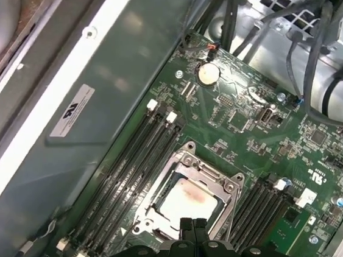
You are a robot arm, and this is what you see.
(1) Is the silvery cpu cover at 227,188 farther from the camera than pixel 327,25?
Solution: Yes
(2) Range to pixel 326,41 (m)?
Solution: Approximately 0.162 meters
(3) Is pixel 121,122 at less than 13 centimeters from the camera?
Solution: No
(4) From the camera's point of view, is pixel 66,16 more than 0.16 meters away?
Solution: No
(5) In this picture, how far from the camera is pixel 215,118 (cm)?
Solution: Approximately 23.1 centimeters
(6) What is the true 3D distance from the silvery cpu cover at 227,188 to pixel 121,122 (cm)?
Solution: Approximately 11.5 centimeters
